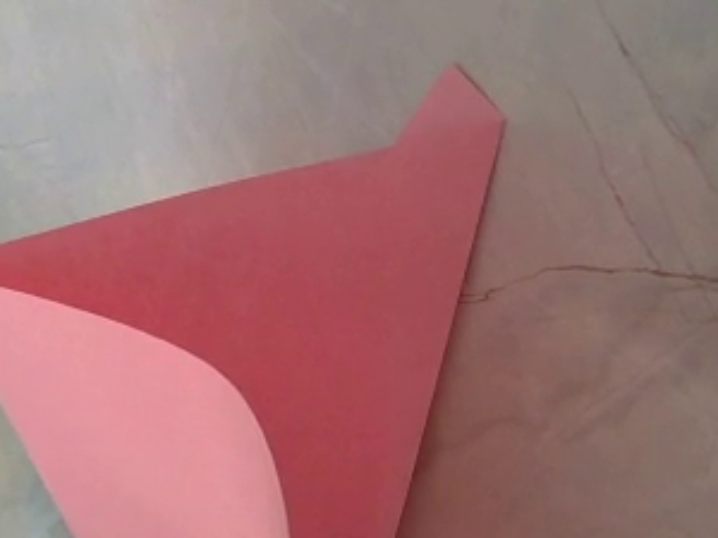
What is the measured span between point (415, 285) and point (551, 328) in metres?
0.02

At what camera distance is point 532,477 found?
13.4cm

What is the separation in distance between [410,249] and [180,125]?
0.07 m

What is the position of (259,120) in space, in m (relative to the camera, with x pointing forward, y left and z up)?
(0.157, 0.017, 0.024)

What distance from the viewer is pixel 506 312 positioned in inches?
5.10

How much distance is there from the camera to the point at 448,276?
0.13m

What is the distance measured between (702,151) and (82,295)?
3.02 inches

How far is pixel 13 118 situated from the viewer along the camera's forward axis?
0.23 meters

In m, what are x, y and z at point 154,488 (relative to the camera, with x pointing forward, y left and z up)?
(0.135, 0.030, -0.032)

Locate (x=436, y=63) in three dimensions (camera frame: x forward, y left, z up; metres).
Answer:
(0.126, -0.010, 0.027)

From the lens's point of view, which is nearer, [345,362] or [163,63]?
[345,362]

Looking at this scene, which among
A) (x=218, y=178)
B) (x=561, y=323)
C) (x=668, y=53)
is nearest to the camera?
(x=668, y=53)

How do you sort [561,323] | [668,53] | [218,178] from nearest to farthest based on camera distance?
[668,53] < [561,323] < [218,178]

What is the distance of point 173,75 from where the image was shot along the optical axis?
17.1cm

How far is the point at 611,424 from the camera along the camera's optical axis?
0.12 metres

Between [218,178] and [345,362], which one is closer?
[345,362]

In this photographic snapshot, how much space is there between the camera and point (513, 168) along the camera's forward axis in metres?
0.12

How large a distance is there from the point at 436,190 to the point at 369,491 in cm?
4.1

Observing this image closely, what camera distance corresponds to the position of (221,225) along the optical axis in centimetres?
12.6

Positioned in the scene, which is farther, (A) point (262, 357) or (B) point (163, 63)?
(B) point (163, 63)

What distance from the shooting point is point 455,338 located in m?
0.14

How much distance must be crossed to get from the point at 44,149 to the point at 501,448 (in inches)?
5.41
